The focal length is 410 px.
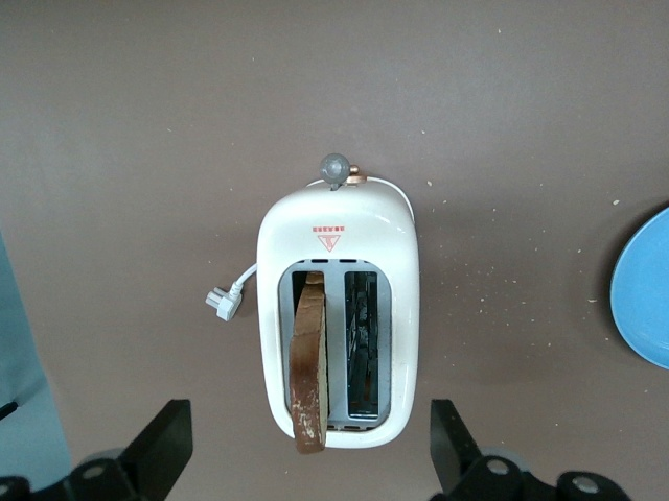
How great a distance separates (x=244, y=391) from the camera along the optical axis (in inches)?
20.95

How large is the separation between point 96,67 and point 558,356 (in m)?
0.626

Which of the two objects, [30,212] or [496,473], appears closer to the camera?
[496,473]

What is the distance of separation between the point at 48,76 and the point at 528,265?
0.586 m

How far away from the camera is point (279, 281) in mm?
317

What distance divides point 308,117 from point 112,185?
0.252m

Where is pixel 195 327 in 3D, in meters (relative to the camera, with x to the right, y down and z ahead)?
(-0.182, 0.092, 0.517)

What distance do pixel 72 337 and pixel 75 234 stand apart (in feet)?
0.479

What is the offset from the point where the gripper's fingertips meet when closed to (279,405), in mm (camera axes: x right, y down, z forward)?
(-39, 64, 174)

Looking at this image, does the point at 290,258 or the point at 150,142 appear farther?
the point at 150,142

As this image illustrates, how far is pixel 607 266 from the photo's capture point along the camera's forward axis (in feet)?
1.444

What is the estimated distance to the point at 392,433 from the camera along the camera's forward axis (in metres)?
0.337

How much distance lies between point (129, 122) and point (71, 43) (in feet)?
0.337

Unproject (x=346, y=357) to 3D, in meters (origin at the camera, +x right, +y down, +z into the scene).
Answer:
(0.007, 0.083, 0.330)

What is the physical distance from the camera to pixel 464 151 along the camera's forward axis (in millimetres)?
430

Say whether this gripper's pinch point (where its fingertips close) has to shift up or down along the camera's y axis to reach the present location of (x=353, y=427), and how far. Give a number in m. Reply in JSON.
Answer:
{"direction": "down", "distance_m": 0.085}

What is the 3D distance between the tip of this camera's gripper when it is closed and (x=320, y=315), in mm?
129

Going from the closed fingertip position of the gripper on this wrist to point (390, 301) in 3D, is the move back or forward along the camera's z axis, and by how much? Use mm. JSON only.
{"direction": "forward", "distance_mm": 146}

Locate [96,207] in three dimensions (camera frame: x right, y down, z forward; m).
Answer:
(-0.296, -0.059, 0.493)

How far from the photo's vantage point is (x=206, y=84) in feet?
1.455

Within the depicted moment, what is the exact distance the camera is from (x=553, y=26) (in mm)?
393

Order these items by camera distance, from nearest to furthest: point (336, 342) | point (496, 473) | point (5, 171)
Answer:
point (496, 473)
point (336, 342)
point (5, 171)

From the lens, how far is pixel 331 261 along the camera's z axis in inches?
12.25

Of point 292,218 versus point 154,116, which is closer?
point 292,218

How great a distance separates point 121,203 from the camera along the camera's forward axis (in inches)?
19.22

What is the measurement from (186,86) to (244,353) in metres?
0.325

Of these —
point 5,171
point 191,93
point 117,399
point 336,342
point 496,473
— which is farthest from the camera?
point 117,399
